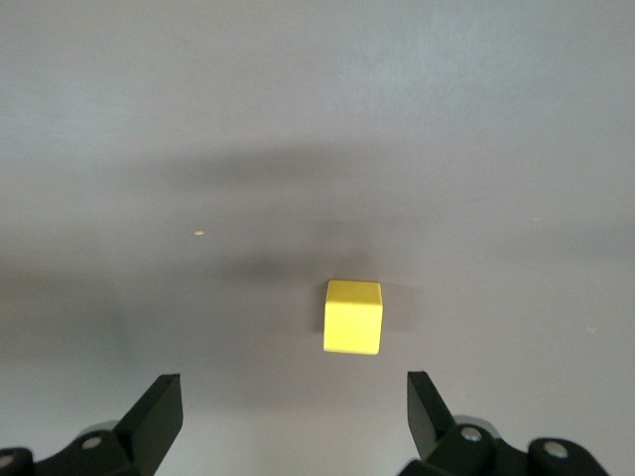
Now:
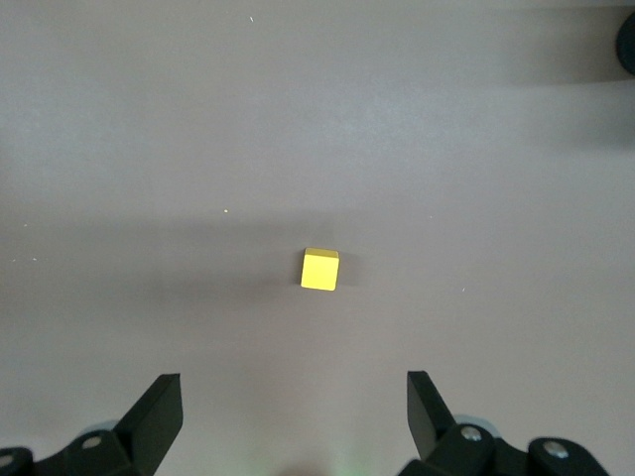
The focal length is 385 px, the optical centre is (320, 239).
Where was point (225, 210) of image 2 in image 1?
[199, 232]
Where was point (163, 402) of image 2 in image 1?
on the gripper
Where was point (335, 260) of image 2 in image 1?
[377, 307]
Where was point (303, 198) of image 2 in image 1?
[317, 204]
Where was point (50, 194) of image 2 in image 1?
out of view
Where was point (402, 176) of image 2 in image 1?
[485, 152]
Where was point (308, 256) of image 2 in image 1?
[331, 303]
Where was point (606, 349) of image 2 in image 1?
out of view
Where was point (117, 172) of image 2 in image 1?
[35, 186]
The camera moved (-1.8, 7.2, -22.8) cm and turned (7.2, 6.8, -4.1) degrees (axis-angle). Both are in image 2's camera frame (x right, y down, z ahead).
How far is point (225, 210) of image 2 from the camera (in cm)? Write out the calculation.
Match in image 1: (199, 232)
Lens distortion: small
Without the rotation = (199, 232) rotated by (-7.2, -6.8, 4.1) degrees = (145, 271)
Parallax in x = 145 - 225 = -80 px
Pixels from centre = 145 - 320 = -175 px
Depth = (focal length * move right - pixels from centre * move ahead) / parallax = (385 * (-1.8) - (-175) * (-22.8)) / (-80) = (-693 - 3990) / (-80) = -4683 / (-80) = 58.5 cm
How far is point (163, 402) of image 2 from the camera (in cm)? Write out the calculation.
Match in image 1: it moves with the camera, so can't triangulate
Estimated depth: about 13.3 cm
